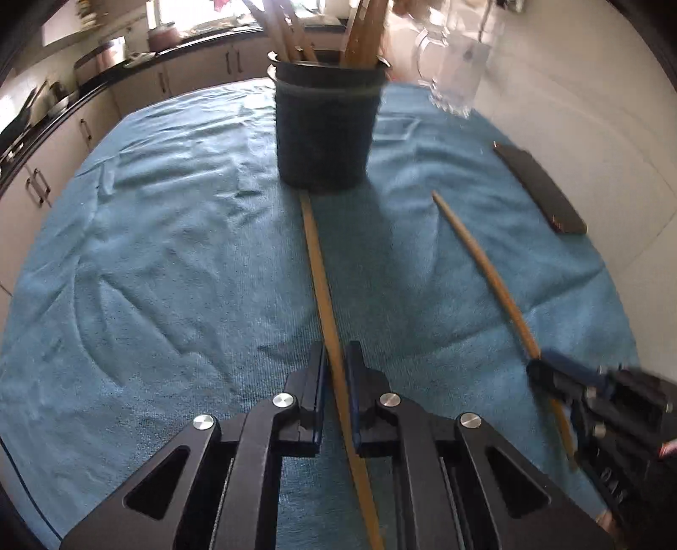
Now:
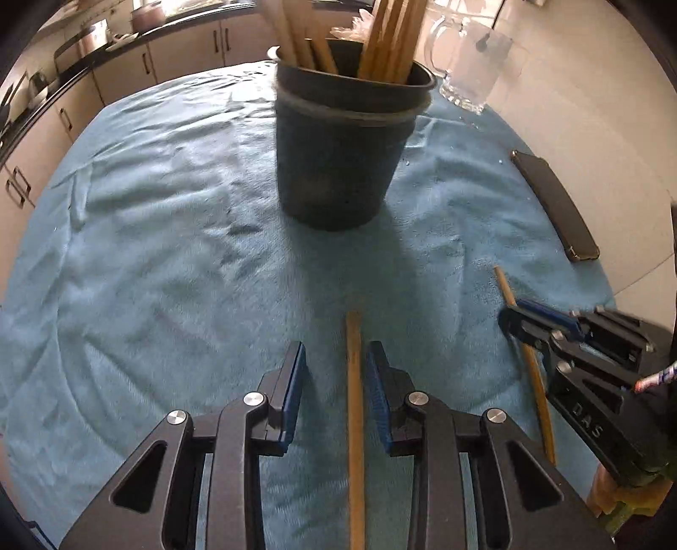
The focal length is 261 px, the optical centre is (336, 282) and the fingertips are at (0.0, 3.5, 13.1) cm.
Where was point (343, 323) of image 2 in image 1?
[327, 258]
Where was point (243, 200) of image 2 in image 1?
[250, 174]
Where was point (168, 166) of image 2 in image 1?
[188, 154]
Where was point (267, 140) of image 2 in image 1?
[271, 136]
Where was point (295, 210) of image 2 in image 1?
[290, 178]
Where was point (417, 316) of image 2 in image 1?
[392, 257]
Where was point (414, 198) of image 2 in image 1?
[394, 173]
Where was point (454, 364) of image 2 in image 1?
[429, 299]
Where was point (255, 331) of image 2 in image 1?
[250, 262]
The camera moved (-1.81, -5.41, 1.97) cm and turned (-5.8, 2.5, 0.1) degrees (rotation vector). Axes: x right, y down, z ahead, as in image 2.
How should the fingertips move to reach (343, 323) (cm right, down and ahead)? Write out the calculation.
Same point in image 1: (327, 258)
Lens distortion: small
Without the rotation = (327, 258) rotated by (5.8, -2.5, -0.1) degrees = (315, 231)
Shift in y = 231 − 323 = -92 px
Pixels from centre = 231 − 282 = -51 px
Depth = (focal length × move down − pixels from centre × move ahead) / shift = (261 × (-5.41) − (-51) × 1.97) / (-92) = (-1412.01 − (-100.47)) / (-92) = -1311.54 / (-92) = 14.3 cm
Right of the camera = (x − centre x) × depth / focal length = (343 − 336) × 14.3 / 261 = 0.4 cm
Down from the camera = (y − centre y) × depth / focal length = (323 − 282) × 14.3 / 261 = 2.2 cm
Offset = (right, down, depth) − fingertips = (0.4, 2.2, 14.3) − (0.0, 3.5, 13.1) = (0.4, -1.3, 1.2) cm
If I closed now, would that point be between the fingertips? maybe
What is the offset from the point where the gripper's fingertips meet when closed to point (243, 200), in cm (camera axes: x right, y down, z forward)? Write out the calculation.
Same point in image 1: (250, 174)
Lens distortion: too large to triangulate
Depth by eye ≈ 16.9 cm
Right of the camera ≈ -6.5 cm
Down from the camera ≈ -5.8 cm
Offset = (right, down, depth) − fingertips = (-6.5, -5.8, 16.9) − (0.0, 3.5, 13.1) = (-6.5, -9.3, 3.8) cm
If I closed now, would that point be between the fingertips? no
